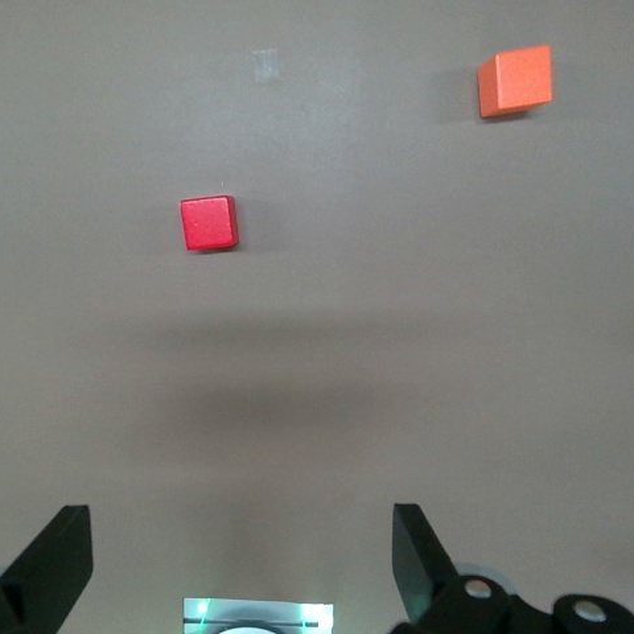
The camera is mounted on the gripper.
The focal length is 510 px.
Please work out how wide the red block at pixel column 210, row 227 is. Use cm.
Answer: 5.2
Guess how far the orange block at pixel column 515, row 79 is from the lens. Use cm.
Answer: 46.8
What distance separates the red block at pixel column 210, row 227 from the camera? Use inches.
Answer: 20.1
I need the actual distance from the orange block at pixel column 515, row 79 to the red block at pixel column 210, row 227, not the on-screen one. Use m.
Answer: 0.317
